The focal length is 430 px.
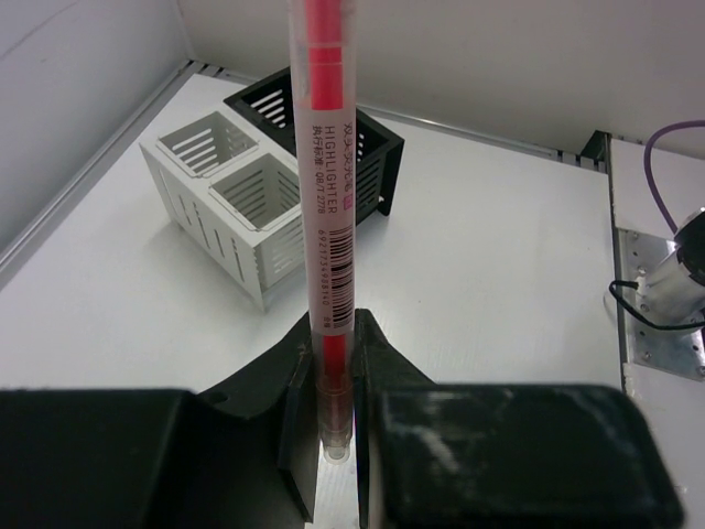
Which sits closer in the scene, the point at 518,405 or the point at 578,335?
the point at 518,405

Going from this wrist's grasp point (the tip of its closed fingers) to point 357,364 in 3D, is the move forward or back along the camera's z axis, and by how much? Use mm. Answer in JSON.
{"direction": "back", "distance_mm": 54}

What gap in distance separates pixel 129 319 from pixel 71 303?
70mm

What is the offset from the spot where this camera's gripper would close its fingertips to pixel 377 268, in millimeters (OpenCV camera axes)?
(33, -19, 382)

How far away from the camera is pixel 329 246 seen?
0.08 meters

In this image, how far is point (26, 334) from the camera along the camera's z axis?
1.479 ft

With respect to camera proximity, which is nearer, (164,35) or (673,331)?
(673,331)

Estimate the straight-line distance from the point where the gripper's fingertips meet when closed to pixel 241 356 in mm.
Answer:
336

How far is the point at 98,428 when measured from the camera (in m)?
0.03

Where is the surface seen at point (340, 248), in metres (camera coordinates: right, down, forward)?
(-0.003, -0.004, 0.080)

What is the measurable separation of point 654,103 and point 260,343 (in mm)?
663

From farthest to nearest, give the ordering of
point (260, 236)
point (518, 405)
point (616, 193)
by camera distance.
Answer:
point (616, 193) → point (260, 236) → point (518, 405)

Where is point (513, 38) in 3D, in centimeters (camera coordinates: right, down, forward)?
(22.8, -33.5, 61.5)

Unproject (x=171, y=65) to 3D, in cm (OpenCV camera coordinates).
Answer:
(-32.1, -35.6, 74.3)

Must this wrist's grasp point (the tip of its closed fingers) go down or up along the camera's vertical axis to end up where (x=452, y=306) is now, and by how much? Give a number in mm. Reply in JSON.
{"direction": "down", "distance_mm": 27}

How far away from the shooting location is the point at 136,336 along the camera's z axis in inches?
18.05

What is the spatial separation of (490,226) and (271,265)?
0.31 m

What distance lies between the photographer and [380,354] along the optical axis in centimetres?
9.9

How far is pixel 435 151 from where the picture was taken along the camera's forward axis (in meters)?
0.66

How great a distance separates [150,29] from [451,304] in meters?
0.63

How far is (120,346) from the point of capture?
1.483 feet

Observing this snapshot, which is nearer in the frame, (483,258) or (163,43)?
(483,258)

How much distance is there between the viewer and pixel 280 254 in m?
0.43

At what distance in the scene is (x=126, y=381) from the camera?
1.418 ft

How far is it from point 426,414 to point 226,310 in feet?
1.56

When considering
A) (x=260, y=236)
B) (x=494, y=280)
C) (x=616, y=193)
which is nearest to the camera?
(x=260, y=236)

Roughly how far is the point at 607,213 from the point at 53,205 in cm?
76.1
